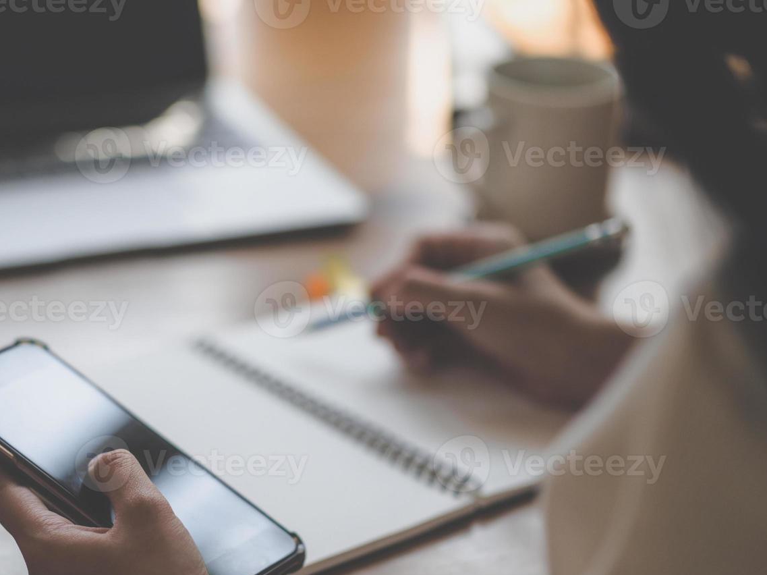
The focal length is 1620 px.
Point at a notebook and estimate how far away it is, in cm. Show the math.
Position in the image: (336, 434)
Endpoints: (68, 359), (538, 472)
Size in pixels = √((538 - 68)² + (472 - 359)²) = 483 px
Real size ≈ 20.1 cm
Distance = focal length × real size / size in pixels = 1620 × 20.1 / 483 = 67.4 cm
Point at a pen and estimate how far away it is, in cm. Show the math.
Position in the image: (518, 259)
Endpoints: (307, 327), (627, 224)
Size in pixels = √((627 - 307)² + (327 - 224)²) = 336 px
Real size ≈ 15.1 cm
Distance = focal length × real size / size in pixels = 1620 × 15.1 / 336 = 72.8 cm
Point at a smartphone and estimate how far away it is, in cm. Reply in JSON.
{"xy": [88, 427], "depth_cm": 60.5}
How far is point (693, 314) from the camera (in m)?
0.496
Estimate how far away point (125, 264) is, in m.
0.814
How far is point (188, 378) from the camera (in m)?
0.706
